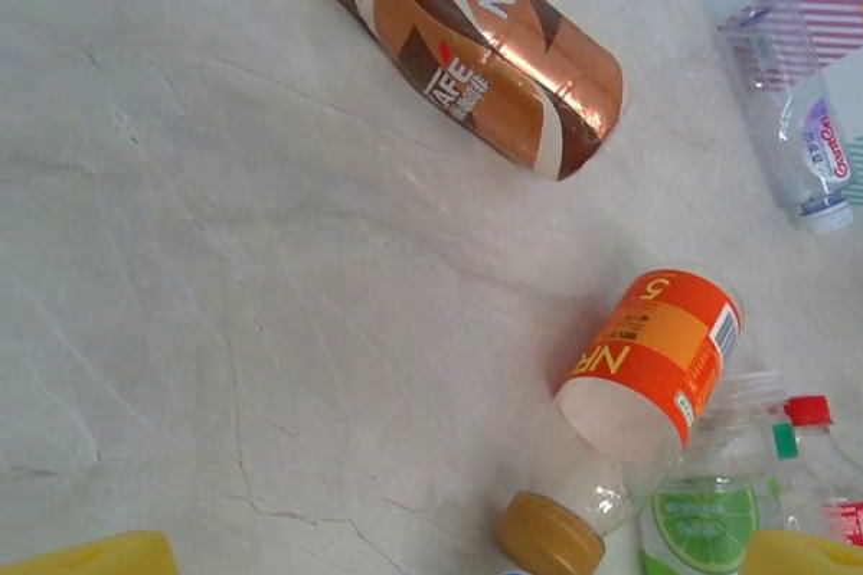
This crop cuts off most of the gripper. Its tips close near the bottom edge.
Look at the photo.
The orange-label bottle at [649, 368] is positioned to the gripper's right.
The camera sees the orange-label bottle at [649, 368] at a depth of 9.2 in.
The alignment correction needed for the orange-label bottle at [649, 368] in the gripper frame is 3.2 in to the right and 1.5 in down.
